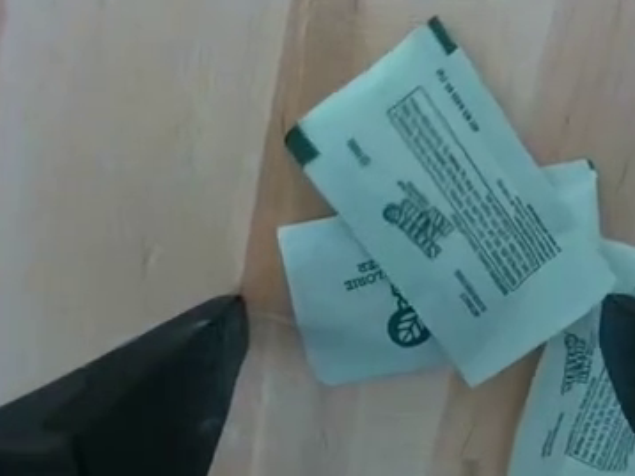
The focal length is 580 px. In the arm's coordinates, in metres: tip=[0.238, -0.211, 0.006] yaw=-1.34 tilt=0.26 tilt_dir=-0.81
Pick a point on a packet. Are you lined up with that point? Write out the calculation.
Packet: pixel (446, 198)
Where the gripper would land: (423, 319)
Gap right in the picture ≈ 0.004 m
Gap up in the picture ≈ 0.024 m
Picture right, in the arm's axes = (cos(yaw), sin(yaw)) = (cos(-1.34), sin(-1.34)) = (0.229, -0.973)
Picture up, in the arm's axes = (-sin(yaw), cos(yaw)) = (0.973, 0.229)
Move = gap right · picture right + gap up · picture up = 0.004 · (0.229, -0.973) + 0.024 · (0.973, 0.229) = (0.024, 0.002) m
Goal = tip + move = (0.238, -0.211) + (0.024, 0.002) = (0.262, -0.209) m
Distance to move = √(0.024² + 0.002²) = 0.024 m
Lined up (within 0.02 m)? 0.024 ≥ 0.02, so no
